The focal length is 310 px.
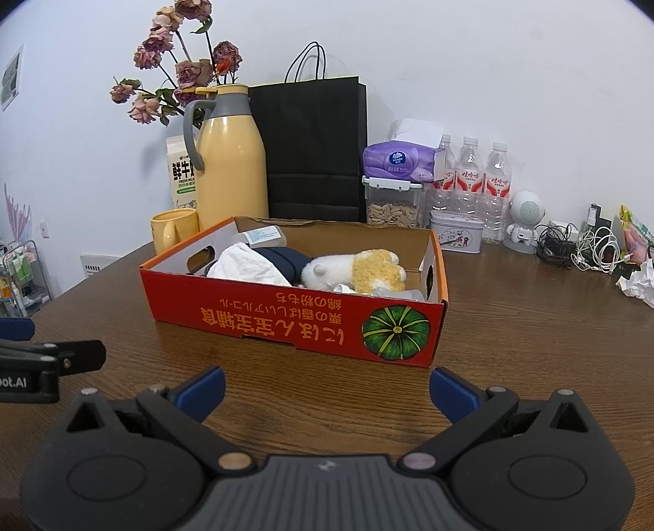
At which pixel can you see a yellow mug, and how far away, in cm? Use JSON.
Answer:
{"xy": [174, 229], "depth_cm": 50.3}

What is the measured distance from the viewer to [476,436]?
60 mm

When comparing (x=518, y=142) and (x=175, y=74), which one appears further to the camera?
(x=175, y=74)

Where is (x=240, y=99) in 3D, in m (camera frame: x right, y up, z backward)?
(-0.156, 0.305, -0.500)

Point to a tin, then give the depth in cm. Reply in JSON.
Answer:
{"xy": [457, 235], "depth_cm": 56.2}

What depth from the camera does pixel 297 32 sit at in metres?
0.60

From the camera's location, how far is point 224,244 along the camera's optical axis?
0.49 m

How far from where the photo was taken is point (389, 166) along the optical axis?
21.61 inches

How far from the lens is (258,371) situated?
0.885 ft

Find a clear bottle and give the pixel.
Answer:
(262, 236)

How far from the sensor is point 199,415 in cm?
10.0

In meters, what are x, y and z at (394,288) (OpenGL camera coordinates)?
(0.070, -0.024, -0.321)

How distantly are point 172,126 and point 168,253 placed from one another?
62.0cm

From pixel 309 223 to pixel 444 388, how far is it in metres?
0.40

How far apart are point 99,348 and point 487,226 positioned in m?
0.69

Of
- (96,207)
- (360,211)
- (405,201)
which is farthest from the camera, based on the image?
(96,207)

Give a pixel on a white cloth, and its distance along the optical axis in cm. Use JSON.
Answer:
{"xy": [248, 263], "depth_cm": 31.4}

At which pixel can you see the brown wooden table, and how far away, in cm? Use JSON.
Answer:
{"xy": [518, 311], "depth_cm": 36.4}

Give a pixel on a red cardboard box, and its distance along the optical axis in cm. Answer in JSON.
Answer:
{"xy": [286, 324], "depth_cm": 28.9}

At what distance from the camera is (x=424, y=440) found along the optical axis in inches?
7.75

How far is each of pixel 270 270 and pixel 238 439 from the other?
0.560ft

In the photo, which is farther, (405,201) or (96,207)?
(96,207)

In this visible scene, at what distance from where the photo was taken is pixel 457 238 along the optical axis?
56.3 cm
